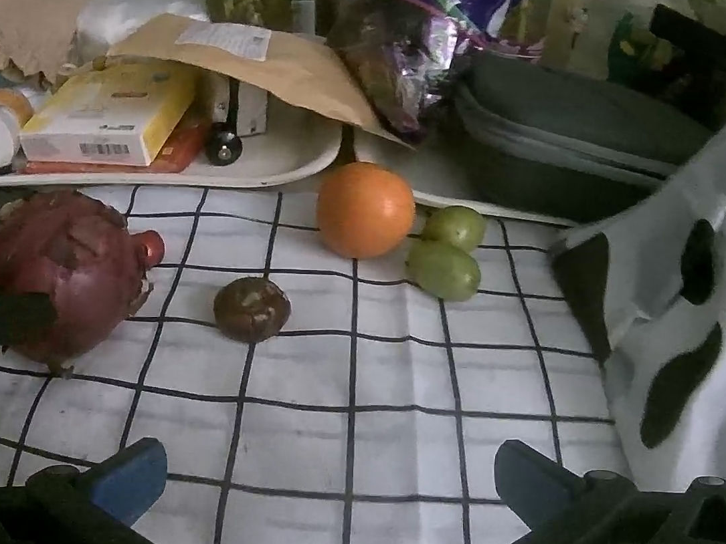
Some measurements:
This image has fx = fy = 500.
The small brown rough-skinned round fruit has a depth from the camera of 22.2 centimetres.
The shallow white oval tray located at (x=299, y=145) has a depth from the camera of 33.5 centimetres.
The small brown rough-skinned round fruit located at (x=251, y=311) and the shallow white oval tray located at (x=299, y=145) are 16.5 centimetres apart.
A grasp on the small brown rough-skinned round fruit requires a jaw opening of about 3.5 centimetres.
